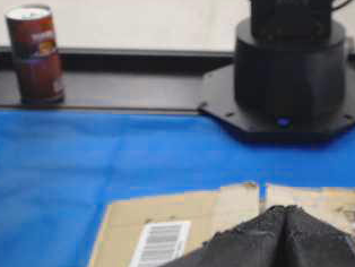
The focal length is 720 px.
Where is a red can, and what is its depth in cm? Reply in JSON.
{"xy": [34, 52], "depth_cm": 84.5}
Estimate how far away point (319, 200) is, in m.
0.476
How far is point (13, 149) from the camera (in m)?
0.752
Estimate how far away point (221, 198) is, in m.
0.467
